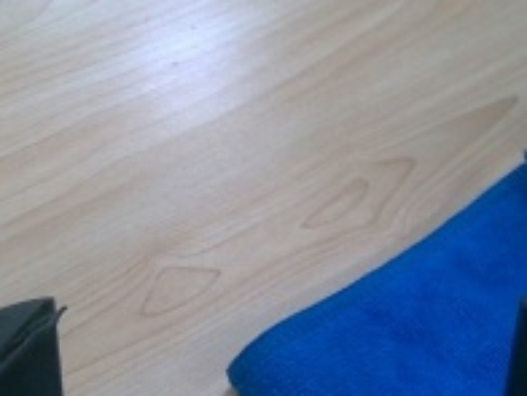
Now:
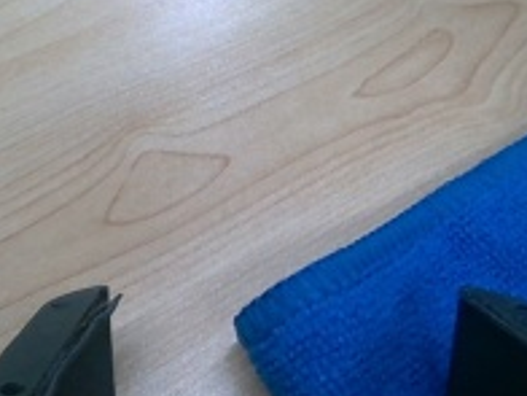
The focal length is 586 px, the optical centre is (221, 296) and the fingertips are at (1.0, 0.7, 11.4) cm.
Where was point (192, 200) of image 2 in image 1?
[196, 299]
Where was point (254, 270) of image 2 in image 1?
[237, 342]
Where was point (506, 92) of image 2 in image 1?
[403, 222]
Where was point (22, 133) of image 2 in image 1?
[86, 255]
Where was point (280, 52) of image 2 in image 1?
[253, 198]
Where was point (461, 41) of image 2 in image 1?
[373, 187]
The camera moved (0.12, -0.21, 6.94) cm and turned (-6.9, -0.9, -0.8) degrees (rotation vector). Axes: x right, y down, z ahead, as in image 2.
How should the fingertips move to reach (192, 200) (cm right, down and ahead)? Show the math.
Match in image 1: (196, 299)
Lens distortion: small
With the camera's turn undone = (196, 299) rotated by (6.9, 0.9, 0.8) degrees = (206, 228)
Disparity in y = 228 − 200 = 28 px
Pixels from centre = 228 − 296 = -68 px
Depth = (focal length × move down − pixels from centre × move ahead) ÷ disparity = (586 × (-0.21) − (-68) × 6.94) ÷ 28 = (-123.06 − (-471.92)) ÷ 28 = 348.86 ÷ 28 = 12.5 cm
Right of the camera = (x − centre x) × depth ÷ focal length = (192 − 221) × 12.5 ÷ 586 = -0.6 cm
Down from the camera = (y − centre y) × depth ÷ focal length = (200 − 296) × 12.5 ÷ 586 = -2.0 cm
Offset = (right, down, depth) − fingertips = (-0.6, -2.0, 12.5) − (1.0, 0.7, 11.4) = (-1.6, -2.7, 1.1) cm
Is that point where the fingertips would close? no
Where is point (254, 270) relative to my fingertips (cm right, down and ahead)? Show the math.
Match in image 1: (237, 342)
Lens distortion: small
With the camera's turn undone = (237, 342) rotated by (6.9, 0.9, 0.8) degrees = (246, 272)
Disparity in x = 246 − 254 = -8 px, too small to triangulate
Depth by eye ≈ 12.0 cm
Right of the camera = (x − centre x) × depth ÷ focal length = (254 − 221) × 12.0 ÷ 586 = 0.7 cm
Down from the camera = (y − centre y) × depth ÷ focal length = (270 − 296) × 12.0 ÷ 586 = -0.5 cm
Offset = (right, down, depth) − fingertips = (0.7, -0.5, 12.0) − (1.0, 0.7, 11.4) = (-0.3, -1.2, 0.6) cm
Is that point where the fingertips would close? maybe
